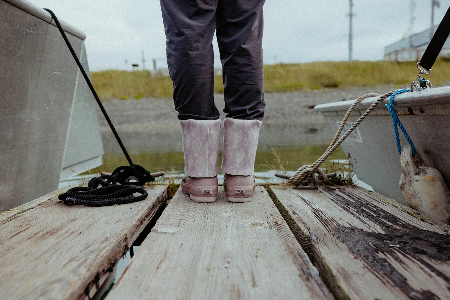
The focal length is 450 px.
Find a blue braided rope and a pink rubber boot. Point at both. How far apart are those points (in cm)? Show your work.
Blue braided rope: at (398, 123), depth ≈ 145.8 cm
Pink rubber boot: at (240, 157), depth ≈ 154.2 cm
Difference in the image plane ≈ 52.5 cm
Depth difference = 154.2 - 145.8 = 8.4 cm
Total distance = √(difference in the image plane² + depth difference²) = √(52.5² + 8.4²) = 53.2 cm
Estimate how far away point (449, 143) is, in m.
1.312
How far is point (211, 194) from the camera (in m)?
1.516
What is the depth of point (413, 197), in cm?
136.9
